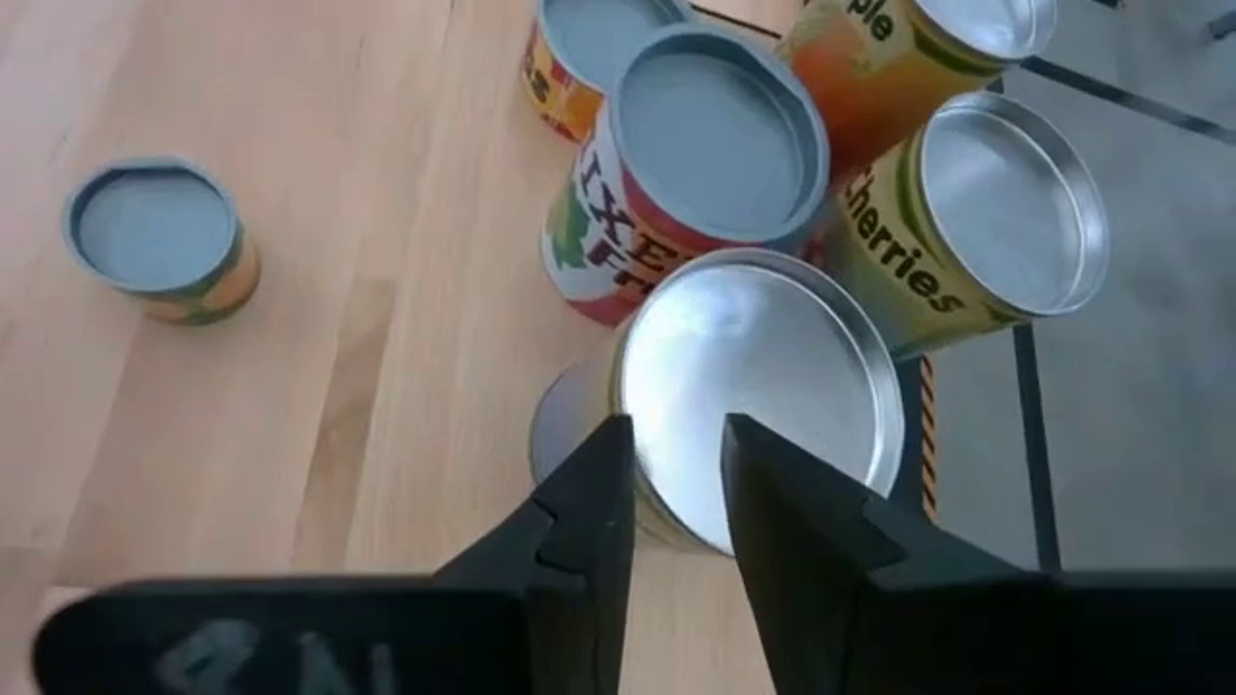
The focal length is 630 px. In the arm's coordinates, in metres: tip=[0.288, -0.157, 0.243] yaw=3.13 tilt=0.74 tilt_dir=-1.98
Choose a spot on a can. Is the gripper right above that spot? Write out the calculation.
Can: pixel (157, 238)
Going straight down, the gripper lands at: (482, 516)
Gap right in the image ≈ -0.158 m
Gap up in the image ≈ 0.114 m
Image right, in the arm's axes = (cos(yaw), sin(yaw)) = (cos(3.13), sin(3.13)) = (-1.000, 0.012)
Image up, in the arm's axes = (-sin(yaw), cos(yaw)) = (-0.012, -1.000)
Move = gap right × image right + gap up × image up = -0.158 × (-1.000, 0.012) + 0.114 × (-0.012, -1.000) = (0.157, -0.116) m
New position = tip + move = (0.288, -0.157) + (0.157, -0.116) = (0.445, -0.273) m
Length of the move = √(0.157² + (-0.116)²) = 0.195 m
Lined up (within 0.02 m)? 0.195 ≥ 0.02, so no
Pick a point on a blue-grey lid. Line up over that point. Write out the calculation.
Blue-grey lid: pixel (715, 118)
Going straight down, the gripper lands at: (482, 516)
Gap right in the image ≈ 0.027 m
Gap up in the image ≈ 0.095 m
Image right, in the arm's axes = (cos(yaw), sin(yaw)) = (cos(3.13), sin(3.13)) = (-1.000, 0.012)
Image up, in the arm's axes = (-sin(yaw), cos(yaw)) = (-0.012, -1.000)
Move = gap right × image right + gap up × image up = 0.027 × (-1.000, 0.012) + 0.095 × (-0.012, -1.000) = (-0.028, -0.095) m
New position = tip + move = (0.288, -0.157) + (-0.028, -0.095) = (0.260, -0.252) m
Length of the move = √((-0.028)² + (-0.095)²) = 0.099 m
Lined up before moving (within 0.02 m)? 0.099 ≥ 0.02, so no
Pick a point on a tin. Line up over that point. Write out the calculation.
Tin: pixel (968, 251)
Going straight down, the gripper lands at: (482, 516)
Gap right in the image ≈ 0.091 m
Gap up in the image ≈ 0.058 m
Image right, in the arm's axes = (cos(yaw), sin(yaw)) = (cos(3.13), sin(3.13)) = (-1.000, 0.012)
Image up, in the arm's axes = (-sin(yaw), cos(yaw)) = (-0.012, -1.000)
Move = gap right × image right + gap up × image up = 0.091 × (-1.000, 0.012) + 0.058 × (-0.012, -1.000) = (-0.092, -0.057) m
New position = tip + move = (0.288, -0.157) + (-0.092, -0.057) = (0.196, -0.214) m
Length of the move = √((-0.092)² + (-0.057)²) = 0.108 m
Lined up before moving (within 0.02 m)? 0.108 ≥ 0.02, so no
